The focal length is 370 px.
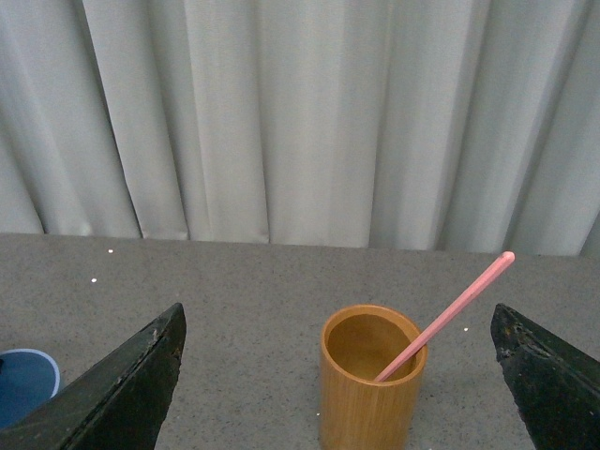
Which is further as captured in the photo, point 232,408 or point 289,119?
point 289,119

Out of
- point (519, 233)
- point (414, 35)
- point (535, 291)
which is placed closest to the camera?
point (414, 35)

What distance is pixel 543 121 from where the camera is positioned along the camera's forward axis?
1.709 feet

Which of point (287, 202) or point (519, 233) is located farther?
point (519, 233)

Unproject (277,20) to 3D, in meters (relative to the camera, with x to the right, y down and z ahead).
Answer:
(-0.029, -0.275, 0.486)

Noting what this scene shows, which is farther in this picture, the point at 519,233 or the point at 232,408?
the point at 519,233

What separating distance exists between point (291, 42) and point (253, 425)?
0.46 m

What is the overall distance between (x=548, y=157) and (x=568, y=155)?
29mm

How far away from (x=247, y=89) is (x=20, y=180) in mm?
437

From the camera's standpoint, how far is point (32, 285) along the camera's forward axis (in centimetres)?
54.2

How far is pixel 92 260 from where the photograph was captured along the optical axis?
59.3cm

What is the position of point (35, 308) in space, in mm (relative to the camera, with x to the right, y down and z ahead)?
(-359, 108, 501)

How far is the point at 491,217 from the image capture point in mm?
600

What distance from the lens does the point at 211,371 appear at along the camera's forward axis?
0.41 metres

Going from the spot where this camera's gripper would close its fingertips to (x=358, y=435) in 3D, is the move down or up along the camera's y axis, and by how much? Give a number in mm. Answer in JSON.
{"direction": "down", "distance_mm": 137}

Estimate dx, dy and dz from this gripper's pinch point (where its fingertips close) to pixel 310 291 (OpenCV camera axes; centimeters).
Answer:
(0.7, 6.5, 43.1)

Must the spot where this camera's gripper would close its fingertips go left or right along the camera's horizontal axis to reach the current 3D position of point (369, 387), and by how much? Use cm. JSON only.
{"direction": "right", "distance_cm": 4.1}

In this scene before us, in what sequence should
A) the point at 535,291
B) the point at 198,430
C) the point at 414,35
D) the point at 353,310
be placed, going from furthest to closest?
1. the point at 535,291
2. the point at 414,35
3. the point at 198,430
4. the point at 353,310

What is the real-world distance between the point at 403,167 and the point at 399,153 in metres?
0.02

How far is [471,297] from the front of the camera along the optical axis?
10.22 inches

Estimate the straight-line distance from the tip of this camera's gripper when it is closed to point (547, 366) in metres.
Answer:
0.05

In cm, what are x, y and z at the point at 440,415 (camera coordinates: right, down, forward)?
(14.0, 18.6, 37.0)

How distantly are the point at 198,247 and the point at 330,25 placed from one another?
38.7 cm

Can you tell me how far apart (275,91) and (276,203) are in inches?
7.08

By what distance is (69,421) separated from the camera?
61 millimetres

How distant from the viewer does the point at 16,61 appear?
1.698 feet

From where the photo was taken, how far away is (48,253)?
609 millimetres
